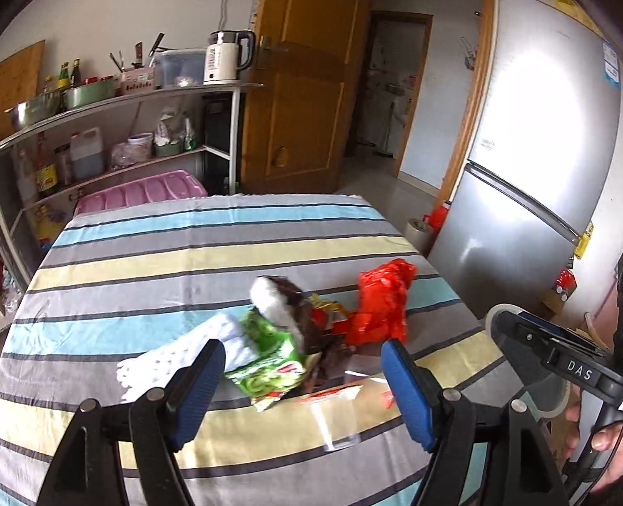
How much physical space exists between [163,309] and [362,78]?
10.502ft

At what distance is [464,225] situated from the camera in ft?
2.521

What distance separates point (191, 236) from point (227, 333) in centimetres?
22.3

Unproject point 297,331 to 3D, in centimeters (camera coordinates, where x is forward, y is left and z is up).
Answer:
(18.6, 1.0, -5.9)

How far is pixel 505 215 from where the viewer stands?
25.27 inches

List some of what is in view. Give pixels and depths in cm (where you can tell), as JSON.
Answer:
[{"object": "white folded tissue", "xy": [189, 355]}, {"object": "striped cloth", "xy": [205, 255], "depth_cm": 29.4}, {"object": "red plastic bag", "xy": [382, 307], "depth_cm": 21.4}, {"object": "green wrapper", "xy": [270, 363], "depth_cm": 14.7}]

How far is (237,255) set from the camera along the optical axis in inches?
11.93

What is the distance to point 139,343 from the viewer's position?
0.590ft

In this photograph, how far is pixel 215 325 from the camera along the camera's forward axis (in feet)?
0.466

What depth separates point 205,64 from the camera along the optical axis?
73.3cm

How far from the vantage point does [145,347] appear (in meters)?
0.178

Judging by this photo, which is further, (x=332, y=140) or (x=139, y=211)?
(x=332, y=140)

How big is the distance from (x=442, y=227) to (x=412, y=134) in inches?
75.44

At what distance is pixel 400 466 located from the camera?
132 mm

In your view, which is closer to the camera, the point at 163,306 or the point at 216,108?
the point at 163,306

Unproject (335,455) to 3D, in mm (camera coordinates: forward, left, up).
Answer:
(138, -19, -141)

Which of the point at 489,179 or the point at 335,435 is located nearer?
the point at 335,435

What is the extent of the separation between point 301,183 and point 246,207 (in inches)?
47.06
